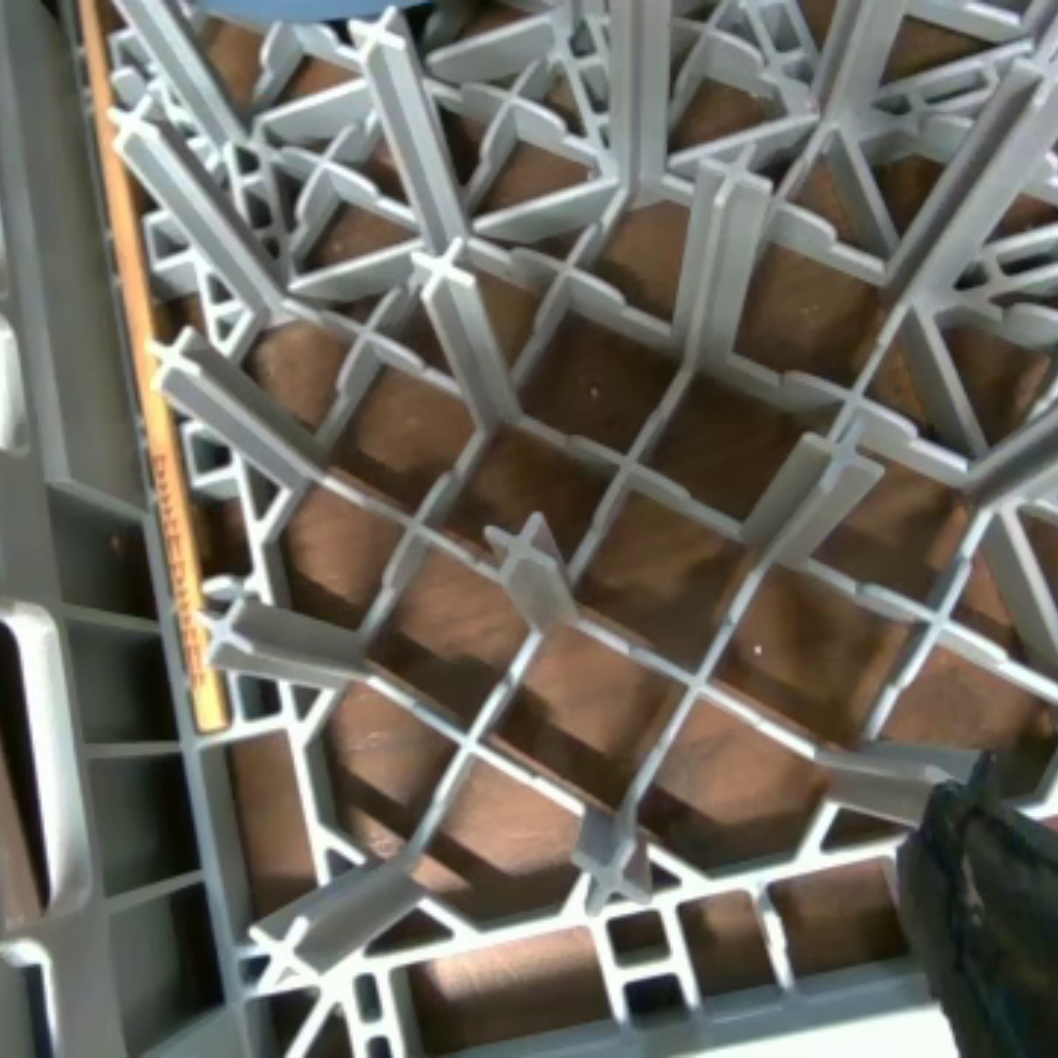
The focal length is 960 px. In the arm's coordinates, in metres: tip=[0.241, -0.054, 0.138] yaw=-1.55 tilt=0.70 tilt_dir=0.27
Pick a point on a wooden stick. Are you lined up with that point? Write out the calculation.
Wooden stick: at (121, 207)
Where the gripper would land, going straight down: (544, 810)
Error right in the picture ≈ -0.116 m
Error up in the picture ≈ 0.164 m
Picture right, in the arm's axes = (cos(yaw), sin(yaw)) = (cos(-1.55), sin(-1.55)) = (0.021, -1.000)
Picture up, in the arm's axes = (-sin(yaw), cos(yaw)) = (1.000, 0.021)
Move = error right * picture right + error up * picture up = -0.116 * (0.021, -1.000) + 0.164 * (1.000, 0.021) = (0.162, 0.119) m
Target = tip + move = (0.241, -0.054) + (0.162, 0.119) = (0.403, 0.065) m
Length of the move = sqrt(0.162^2 + 0.119^2) = 0.201 m
Lined up (within 0.02 m)? 0.201 >= 0.02, so no
